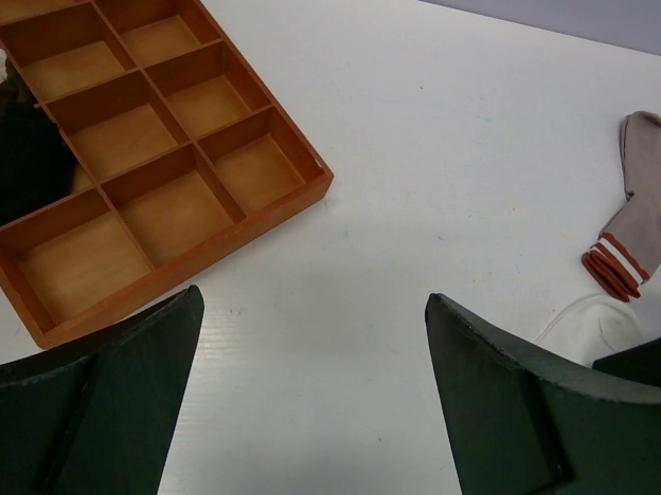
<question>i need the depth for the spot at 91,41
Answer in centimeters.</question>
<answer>40.4cm</answer>
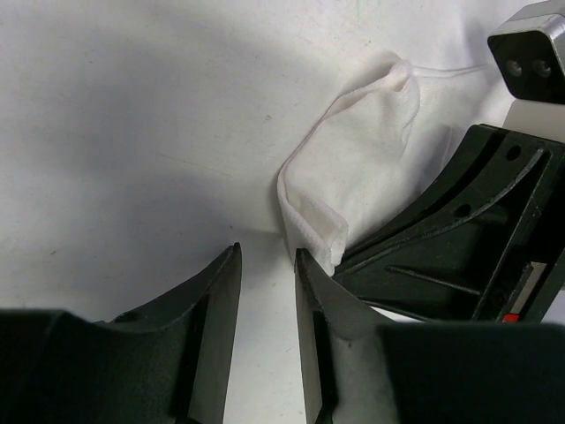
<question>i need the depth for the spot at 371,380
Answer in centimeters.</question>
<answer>3.6cm</answer>
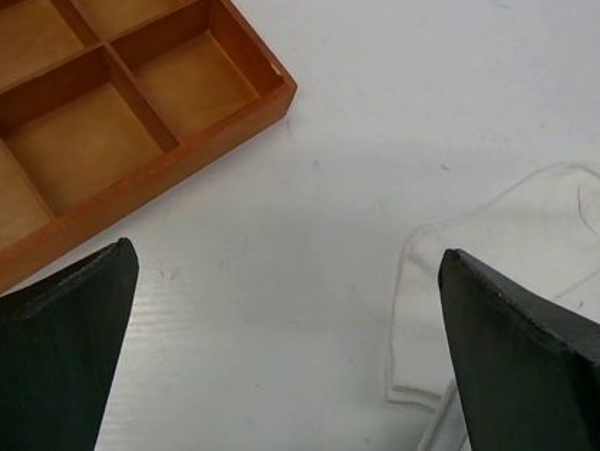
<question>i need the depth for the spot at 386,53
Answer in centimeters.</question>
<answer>45.1cm</answer>
